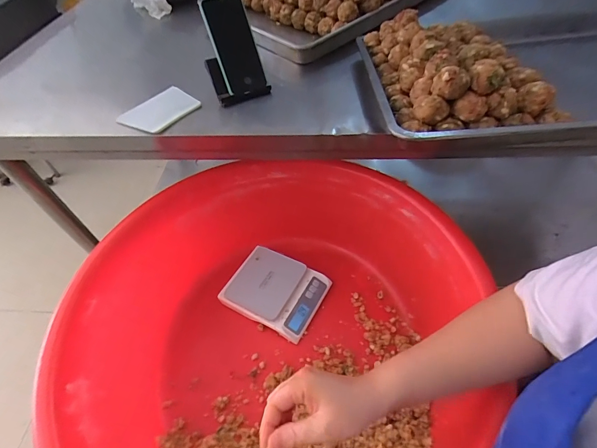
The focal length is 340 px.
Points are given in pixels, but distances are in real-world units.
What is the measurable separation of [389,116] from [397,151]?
8.3 centimetres

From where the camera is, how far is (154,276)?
0.655 meters

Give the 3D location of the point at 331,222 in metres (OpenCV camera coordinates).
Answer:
(0.075, -0.003, 0.764)

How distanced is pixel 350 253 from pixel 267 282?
0.196m

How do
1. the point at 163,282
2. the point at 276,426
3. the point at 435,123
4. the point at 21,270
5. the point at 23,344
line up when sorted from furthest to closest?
1. the point at 21,270
2. the point at 23,344
3. the point at 163,282
4. the point at 435,123
5. the point at 276,426

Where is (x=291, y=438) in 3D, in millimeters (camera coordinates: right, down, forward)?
(-7, 215, 342)

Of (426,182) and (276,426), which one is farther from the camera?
(426,182)

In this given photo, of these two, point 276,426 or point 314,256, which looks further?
point 314,256

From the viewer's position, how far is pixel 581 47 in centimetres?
65.3

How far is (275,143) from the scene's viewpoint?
0.576m

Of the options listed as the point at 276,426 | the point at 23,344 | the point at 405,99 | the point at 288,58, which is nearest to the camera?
the point at 276,426

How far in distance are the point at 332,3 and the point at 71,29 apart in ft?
2.043

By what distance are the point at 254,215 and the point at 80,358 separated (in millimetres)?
401

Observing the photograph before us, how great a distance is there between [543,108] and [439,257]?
0.862ft

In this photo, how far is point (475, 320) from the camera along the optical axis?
1.322 feet

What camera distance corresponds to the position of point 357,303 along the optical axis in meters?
0.699

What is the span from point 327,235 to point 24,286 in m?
1.142

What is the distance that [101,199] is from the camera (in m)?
1.622

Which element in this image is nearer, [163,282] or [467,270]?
[467,270]

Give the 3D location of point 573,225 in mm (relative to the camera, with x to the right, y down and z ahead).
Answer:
(897, 6, 1109)

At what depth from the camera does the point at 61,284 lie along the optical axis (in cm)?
120.5

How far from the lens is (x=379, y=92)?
55.6 cm

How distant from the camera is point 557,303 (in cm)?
33.0
